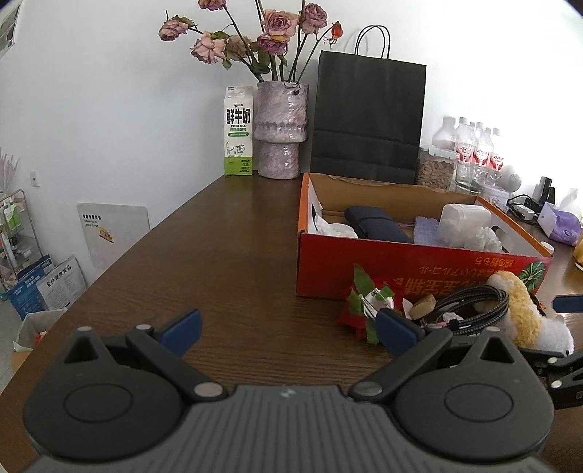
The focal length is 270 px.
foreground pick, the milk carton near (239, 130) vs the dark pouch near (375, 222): dark pouch
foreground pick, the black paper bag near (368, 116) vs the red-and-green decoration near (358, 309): red-and-green decoration
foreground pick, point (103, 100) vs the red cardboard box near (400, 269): red cardboard box near (400, 269)
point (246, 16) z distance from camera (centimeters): 56
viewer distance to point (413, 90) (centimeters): 51
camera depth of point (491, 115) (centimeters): 57
